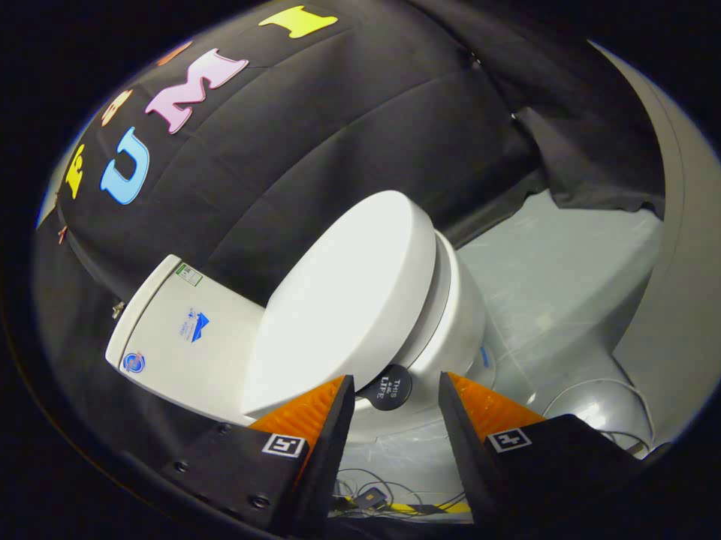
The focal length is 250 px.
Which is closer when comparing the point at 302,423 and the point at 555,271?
the point at 302,423

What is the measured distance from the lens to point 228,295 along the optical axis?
0.516 m

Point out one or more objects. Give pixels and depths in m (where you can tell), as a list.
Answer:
- small round black disc (388, 388)
- pale grey smooth floor (568, 285): 0.435 m
- white box-shaped cistern (182, 337)
- black cloth booth wall (359, 127): 0.582 m

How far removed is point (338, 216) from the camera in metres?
0.739

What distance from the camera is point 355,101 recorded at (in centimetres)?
52.8

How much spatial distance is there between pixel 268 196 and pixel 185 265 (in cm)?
33.4

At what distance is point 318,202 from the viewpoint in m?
0.707

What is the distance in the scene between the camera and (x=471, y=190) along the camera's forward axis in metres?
0.714

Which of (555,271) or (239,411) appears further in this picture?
(555,271)

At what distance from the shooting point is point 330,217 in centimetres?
73.9

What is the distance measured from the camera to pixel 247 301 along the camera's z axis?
0.527 meters

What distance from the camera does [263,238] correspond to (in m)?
0.754

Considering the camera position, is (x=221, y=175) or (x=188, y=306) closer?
(x=188, y=306)

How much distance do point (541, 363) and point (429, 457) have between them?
0.356 meters

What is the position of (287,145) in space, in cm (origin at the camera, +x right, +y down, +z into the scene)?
(-21.9, -40.3, 59.2)

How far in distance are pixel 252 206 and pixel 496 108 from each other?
854 mm

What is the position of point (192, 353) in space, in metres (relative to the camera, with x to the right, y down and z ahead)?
(-0.334, 0.176, 0.369)

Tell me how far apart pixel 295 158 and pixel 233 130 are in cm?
23.6
